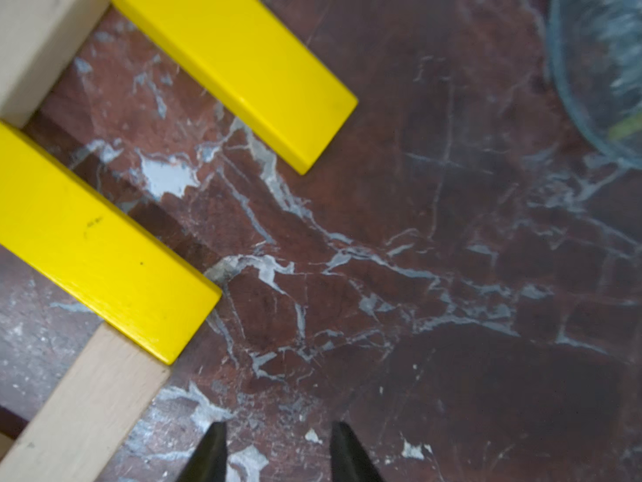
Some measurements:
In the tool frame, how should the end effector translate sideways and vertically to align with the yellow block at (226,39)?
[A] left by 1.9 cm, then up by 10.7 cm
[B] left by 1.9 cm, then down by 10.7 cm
A
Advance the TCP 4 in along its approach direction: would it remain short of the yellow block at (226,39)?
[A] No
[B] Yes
A
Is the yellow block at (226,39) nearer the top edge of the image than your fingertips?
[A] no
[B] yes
B
